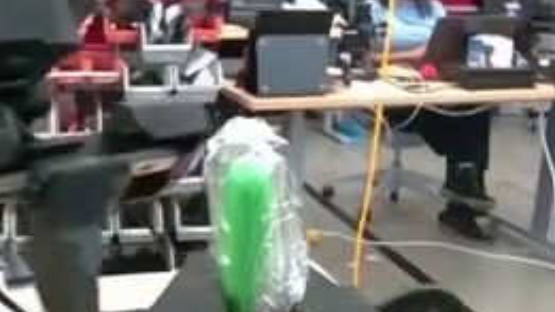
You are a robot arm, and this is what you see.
Are the camera and point (x=281, y=219) separated by more than 0.04 metres?

yes

Are the camera and point (x=3, y=221) separated by more than 0.1 metres?

yes

Are the camera and point (x=443, y=183) separated by more than 7 metres?

no

Are the camera and point (x=152, y=68) separated by more than 1.2 metres?

yes

Are the camera and point (x=260, y=257) separated by more than 0.14 metres?

no

Are the camera and point (x=213, y=281) separated by more than 0.18 metres?

no

Is point (x=317, y=98) at less than 1 metre from the camera?

no

